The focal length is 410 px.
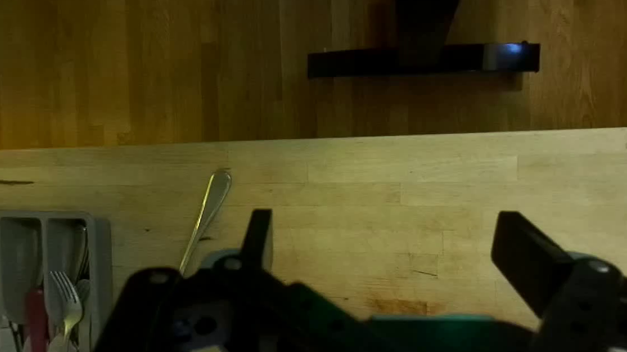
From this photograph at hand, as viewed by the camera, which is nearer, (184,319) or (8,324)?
(184,319)

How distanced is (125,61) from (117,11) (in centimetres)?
18.3

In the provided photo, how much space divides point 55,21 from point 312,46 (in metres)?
1.001

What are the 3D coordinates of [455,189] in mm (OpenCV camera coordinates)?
(133, 13, 389)

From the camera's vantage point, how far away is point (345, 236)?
0.412m

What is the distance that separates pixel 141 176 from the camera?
454 millimetres

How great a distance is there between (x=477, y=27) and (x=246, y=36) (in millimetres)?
712

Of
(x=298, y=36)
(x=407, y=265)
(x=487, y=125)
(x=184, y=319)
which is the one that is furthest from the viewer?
(x=298, y=36)

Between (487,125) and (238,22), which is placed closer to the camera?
(487,125)

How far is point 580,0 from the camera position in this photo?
3.785ft

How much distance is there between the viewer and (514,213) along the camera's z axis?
0.503 feet

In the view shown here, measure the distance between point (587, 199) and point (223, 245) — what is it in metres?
0.347

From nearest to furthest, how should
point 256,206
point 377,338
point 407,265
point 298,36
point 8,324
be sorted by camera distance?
point 377,338, point 407,265, point 256,206, point 8,324, point 298,36

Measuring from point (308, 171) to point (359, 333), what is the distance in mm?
337

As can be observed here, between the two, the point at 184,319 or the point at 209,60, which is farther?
the point at 209,60

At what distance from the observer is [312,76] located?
1.222m

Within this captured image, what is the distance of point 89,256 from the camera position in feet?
1.383

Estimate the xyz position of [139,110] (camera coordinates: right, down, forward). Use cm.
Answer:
(-62.1, -23.5, 146.4)

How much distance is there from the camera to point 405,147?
39.7 cm

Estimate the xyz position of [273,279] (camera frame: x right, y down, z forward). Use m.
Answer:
(-0.010, 0.027, 0.106)

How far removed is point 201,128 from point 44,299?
995 mm

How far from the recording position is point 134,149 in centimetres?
45.5

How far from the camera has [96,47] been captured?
149.7 centimetres
